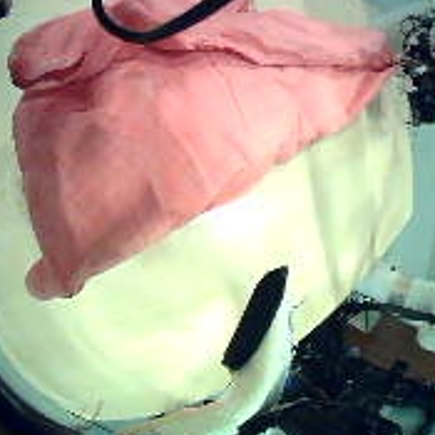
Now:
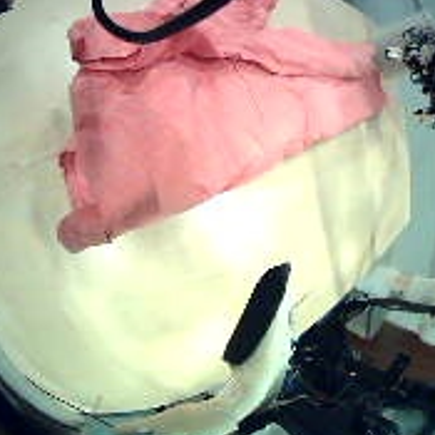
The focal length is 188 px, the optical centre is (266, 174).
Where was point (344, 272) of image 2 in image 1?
[343, 273]
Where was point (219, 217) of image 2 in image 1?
[202, 234]
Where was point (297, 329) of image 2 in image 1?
[296, 333]
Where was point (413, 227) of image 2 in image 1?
[413, 224]
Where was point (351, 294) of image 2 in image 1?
[350, 296]
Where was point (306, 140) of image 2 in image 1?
[301, 141]
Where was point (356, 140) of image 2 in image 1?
[356, 137]
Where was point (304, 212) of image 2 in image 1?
[299, 220]
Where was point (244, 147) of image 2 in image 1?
[224, 158]
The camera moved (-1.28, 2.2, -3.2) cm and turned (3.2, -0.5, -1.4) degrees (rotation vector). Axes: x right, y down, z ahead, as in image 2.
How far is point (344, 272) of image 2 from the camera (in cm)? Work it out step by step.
In image 1: (343, 273)
Lens distortion: too large to triangulate
Estimated depth ≈ 37.3 cm
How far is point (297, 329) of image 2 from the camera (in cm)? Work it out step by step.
In image 1: (296, 333)
Lens distortion: too large to triangulate
Estimated depth ≈ 30.0 cm
